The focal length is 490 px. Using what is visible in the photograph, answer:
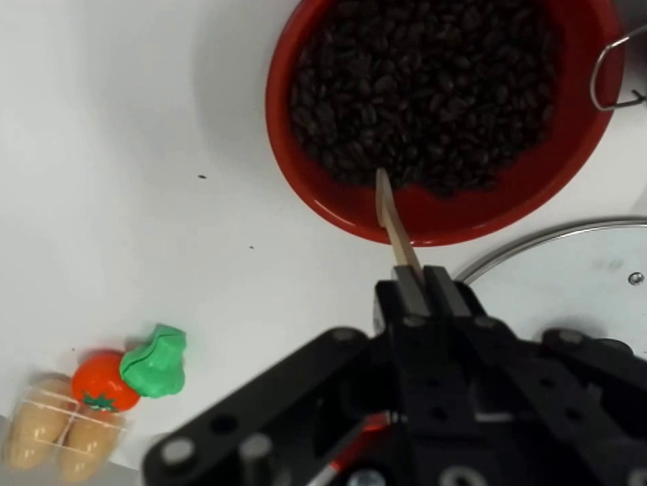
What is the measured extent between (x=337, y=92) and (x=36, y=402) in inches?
15.85

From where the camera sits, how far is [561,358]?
0.117m

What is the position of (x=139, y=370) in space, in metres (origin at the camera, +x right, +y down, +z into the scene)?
(-0.155, 0.107, 0.416)

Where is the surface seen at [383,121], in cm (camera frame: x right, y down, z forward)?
(3.4, -7.0, 28.3)

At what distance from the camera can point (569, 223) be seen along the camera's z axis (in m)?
0.342

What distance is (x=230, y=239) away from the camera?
36.7 centimetres

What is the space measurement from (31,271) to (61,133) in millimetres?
140

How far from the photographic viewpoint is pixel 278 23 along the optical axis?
0.267 m

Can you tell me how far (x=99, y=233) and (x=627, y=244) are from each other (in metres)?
0.380

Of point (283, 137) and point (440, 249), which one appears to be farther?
point (440, 249)

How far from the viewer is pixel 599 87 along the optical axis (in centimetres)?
24.0

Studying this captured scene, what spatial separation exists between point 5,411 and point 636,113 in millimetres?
641

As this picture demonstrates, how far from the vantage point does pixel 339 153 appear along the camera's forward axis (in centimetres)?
29.2

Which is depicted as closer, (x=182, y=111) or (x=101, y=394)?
(x=182, y=111)

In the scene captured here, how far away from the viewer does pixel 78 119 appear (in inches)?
12.23

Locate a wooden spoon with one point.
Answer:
[394, 226]

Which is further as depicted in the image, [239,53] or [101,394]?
[101,394]

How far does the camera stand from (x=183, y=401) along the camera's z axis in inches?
20.16
